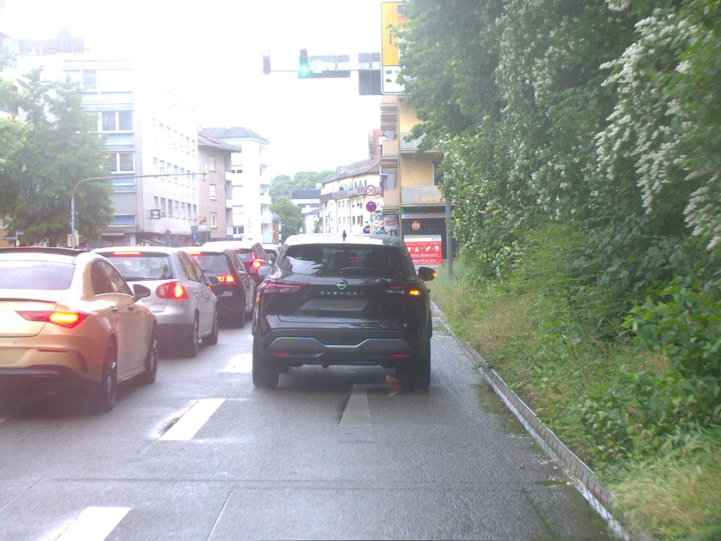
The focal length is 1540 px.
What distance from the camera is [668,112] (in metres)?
8.27

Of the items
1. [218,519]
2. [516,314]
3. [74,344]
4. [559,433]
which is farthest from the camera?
[516,314]

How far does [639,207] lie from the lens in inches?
456

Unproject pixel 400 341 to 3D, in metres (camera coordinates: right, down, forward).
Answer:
(0.38, 0.68, 14.77)

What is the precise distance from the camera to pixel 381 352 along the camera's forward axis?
1483cm

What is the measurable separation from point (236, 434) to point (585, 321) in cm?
299

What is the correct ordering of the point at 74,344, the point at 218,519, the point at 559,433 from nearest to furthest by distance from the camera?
the point at 218,519, the point at 559,433, the point at 74,344

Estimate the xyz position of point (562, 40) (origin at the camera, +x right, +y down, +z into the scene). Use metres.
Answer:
(1.70, -1.92, 12.98)

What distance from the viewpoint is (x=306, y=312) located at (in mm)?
14783

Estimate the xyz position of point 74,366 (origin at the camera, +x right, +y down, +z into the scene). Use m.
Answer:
(-2.38, 0.79, 12.84)

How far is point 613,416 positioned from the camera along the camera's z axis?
931cm

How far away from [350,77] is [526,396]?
121 ft

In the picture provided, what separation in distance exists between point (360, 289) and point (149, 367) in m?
2.36

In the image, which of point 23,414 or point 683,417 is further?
point 23,414

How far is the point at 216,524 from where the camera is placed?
27.3 ft

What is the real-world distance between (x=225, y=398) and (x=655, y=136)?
294 inches

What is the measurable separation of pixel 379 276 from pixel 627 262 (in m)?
3.44

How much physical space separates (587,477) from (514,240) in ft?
48.8

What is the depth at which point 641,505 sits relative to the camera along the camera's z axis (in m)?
7.74

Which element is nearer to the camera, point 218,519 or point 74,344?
point 218,519

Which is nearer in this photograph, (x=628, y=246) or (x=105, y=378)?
(x=628, y=246)

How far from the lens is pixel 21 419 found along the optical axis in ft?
42.5

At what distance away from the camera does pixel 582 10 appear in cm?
1361
